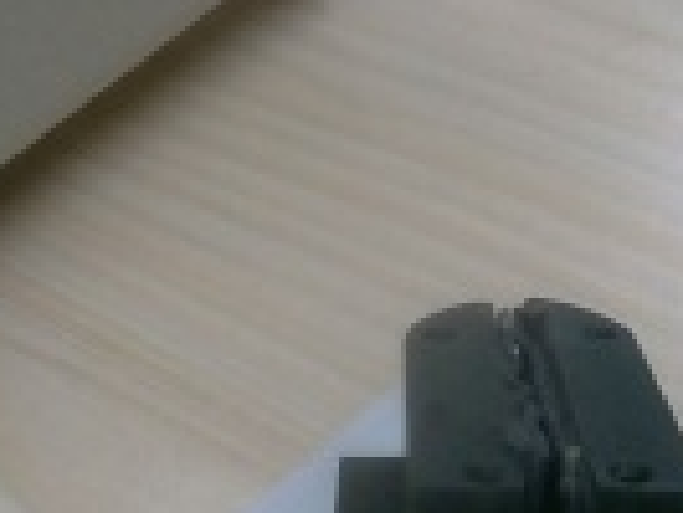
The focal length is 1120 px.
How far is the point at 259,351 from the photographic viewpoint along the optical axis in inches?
7.93

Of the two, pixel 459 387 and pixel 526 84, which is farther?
pixel 526 84

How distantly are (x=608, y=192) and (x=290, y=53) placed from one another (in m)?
0.083

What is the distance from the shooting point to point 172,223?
0.740ft

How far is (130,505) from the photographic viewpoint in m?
0.179

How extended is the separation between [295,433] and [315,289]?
33mm

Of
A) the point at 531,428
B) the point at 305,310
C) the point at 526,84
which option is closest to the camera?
the point at 531,428

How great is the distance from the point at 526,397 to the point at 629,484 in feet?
0.054

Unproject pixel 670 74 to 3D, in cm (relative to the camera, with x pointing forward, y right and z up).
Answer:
(25.6, 7.6, 4.2)

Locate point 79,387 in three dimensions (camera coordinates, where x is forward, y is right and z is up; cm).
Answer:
(19.7, -4.5, -2.3)

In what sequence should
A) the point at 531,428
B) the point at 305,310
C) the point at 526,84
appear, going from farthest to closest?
the point at 526,84, the point at 305,310, the point at 531,428

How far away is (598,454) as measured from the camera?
0.080m

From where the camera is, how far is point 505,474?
79mm

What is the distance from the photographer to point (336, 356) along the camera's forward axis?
0.655 feet

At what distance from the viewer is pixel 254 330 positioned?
20.5 centimetres

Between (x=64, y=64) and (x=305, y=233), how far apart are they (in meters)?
0.055

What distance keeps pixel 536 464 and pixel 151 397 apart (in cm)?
12.2

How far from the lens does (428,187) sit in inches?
9.09

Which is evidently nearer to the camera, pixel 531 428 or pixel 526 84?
pixel 531 428

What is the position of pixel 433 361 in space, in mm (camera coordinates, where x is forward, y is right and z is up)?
(99, 8, -9)

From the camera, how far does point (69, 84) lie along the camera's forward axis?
0.217m
